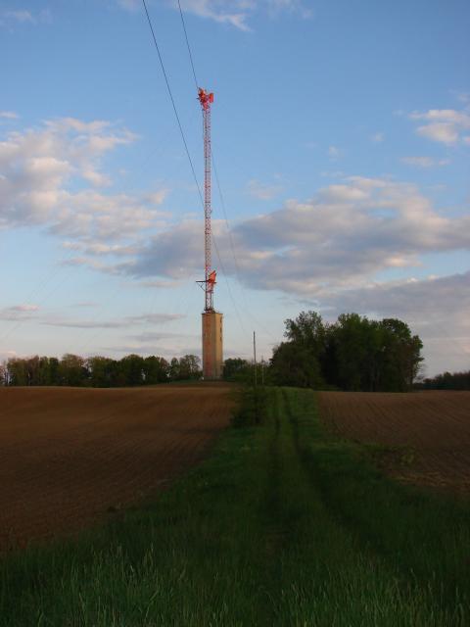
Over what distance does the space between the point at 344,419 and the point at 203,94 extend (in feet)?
163

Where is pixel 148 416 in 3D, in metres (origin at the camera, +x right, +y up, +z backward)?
(-7.55, -9.00, -53.38)

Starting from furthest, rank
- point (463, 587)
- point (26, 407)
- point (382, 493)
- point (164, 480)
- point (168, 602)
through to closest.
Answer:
point (26, 407)
point (164, 480)
point (382, 493)
point (463, 587)
point (168, 602)

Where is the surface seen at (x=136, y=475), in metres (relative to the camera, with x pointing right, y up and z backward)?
(-3.49, -5.74, -21.72)

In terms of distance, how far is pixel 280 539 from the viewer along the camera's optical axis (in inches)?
356

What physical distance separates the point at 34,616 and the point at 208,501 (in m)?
8.37

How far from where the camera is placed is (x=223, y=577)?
577cm

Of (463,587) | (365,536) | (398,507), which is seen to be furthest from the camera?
(398,507)

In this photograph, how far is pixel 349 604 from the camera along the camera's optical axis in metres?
4.74

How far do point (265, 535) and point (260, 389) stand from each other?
31083 millimetres

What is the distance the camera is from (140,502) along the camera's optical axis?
15.3m

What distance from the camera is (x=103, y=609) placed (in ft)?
15.1

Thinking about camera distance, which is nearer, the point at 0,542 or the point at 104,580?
the point at 104,580

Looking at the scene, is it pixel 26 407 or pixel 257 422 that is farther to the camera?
pixel 26 407

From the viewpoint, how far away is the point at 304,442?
27.4 meters

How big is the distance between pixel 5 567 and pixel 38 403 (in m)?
63.9

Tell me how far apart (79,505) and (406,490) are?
8301 mm

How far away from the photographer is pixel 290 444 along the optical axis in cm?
2695

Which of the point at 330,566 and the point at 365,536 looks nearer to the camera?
the point at 330,566

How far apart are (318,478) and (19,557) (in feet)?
34.9

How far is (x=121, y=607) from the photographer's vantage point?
4664 millimetres

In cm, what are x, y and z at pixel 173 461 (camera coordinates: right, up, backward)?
(-251, -609, -2514)

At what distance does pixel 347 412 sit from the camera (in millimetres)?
48938
